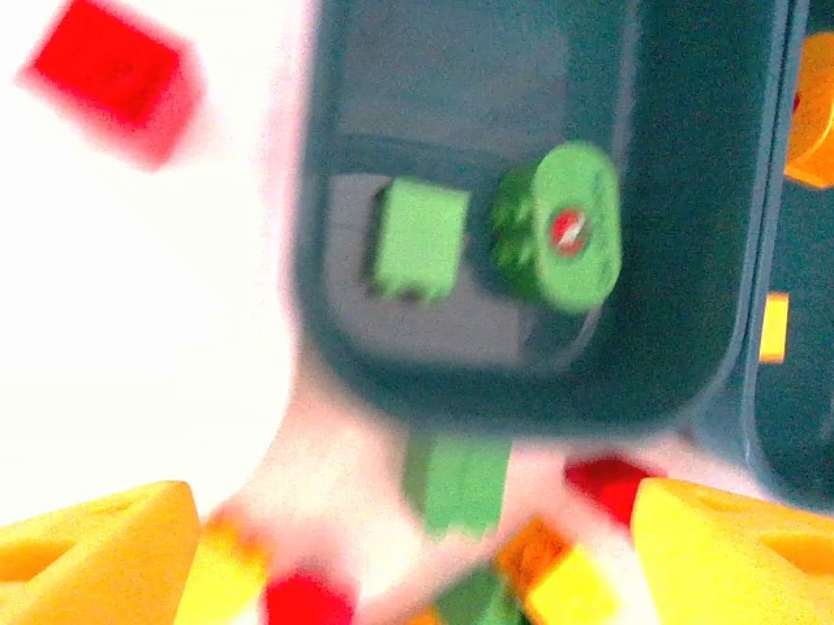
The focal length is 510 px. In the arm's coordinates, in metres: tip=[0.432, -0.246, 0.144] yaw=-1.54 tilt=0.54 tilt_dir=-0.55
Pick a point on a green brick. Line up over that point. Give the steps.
Green brick: at (418, 238)
Where the gripper would land: (317, 399)
Error right in the picture ≈ 0.036 m
Error up in the picture ≈ 0.064 m
Picture right, in the arm's axes = (cos(yaw), sin(yaw)) = (cos(-1.54), sin(-1.54)) = (0.031, -1.000)
Picture up, in the arm's axes = (-sin(yaw), cos(yaw)) = (1.000, 0.031)
Move = error right × picture right + error up × picture up = 0.036 × (0.031, -1.000) + 0.064 × (1.000, 0.031) = (0.065, -0.034) m
Goal = tip + move = (0.432, -0.246) + (0.065, -0.034) = (0.497, -0.280) m
Length of the move = √(0.065² + (-0.034)²) = 0.073 m
Lined up before the move (within 0.02 m)? 0.073 ≥ 0.02, so no
